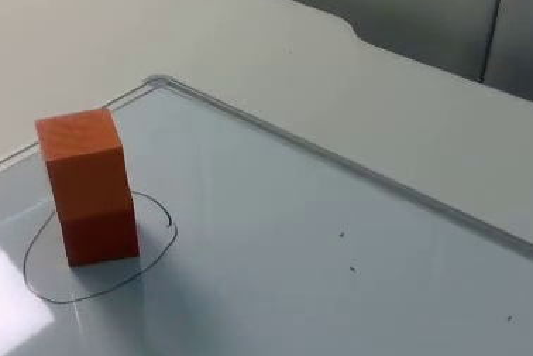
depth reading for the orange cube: 54.4 cm
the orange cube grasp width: 4.7 cm
